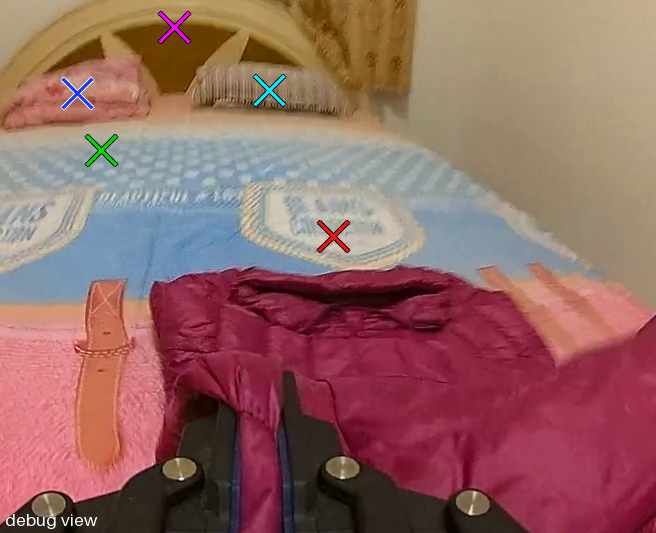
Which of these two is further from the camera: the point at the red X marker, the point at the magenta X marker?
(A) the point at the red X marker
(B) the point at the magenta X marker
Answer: B
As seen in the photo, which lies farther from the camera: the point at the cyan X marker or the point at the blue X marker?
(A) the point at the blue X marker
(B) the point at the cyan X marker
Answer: B
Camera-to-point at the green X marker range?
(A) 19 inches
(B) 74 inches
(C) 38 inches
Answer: C
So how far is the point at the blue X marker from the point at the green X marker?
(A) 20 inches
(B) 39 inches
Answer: A
